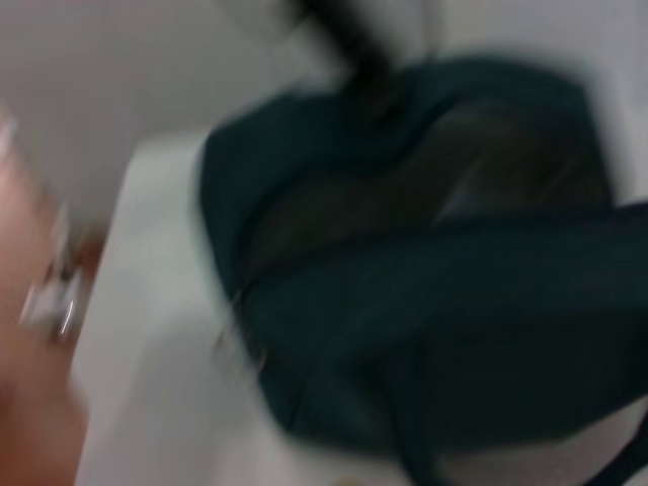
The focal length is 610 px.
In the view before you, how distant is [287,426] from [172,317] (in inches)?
6.10

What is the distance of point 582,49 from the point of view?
2.514 ft

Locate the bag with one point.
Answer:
(425,303)

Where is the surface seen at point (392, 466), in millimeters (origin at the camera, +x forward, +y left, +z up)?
(360, -36, -129)

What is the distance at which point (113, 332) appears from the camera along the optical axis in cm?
47.1

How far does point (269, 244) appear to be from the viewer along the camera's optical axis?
0.307 meters

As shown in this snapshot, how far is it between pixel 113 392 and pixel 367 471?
18.6 centimetres

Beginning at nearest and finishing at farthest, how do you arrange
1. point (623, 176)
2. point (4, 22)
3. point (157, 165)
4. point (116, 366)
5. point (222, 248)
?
1. point (222, 248)
2. point (116, 366)
3. point (623, 176)
4. point (157, 165)
5. point (4, 22)

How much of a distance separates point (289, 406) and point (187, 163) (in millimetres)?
389

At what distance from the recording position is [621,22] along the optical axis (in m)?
0.680

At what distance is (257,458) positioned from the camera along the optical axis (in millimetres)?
372

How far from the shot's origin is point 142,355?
1.475 ft

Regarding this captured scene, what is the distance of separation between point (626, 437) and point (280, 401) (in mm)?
200

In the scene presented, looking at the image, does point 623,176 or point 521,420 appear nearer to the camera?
point 521,420

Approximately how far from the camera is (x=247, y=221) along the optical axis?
0.991ft

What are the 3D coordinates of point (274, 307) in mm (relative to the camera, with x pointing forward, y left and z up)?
(289, 26, -29)

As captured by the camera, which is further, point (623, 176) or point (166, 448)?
point (623, 176)

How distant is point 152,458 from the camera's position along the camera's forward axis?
1.251 feet
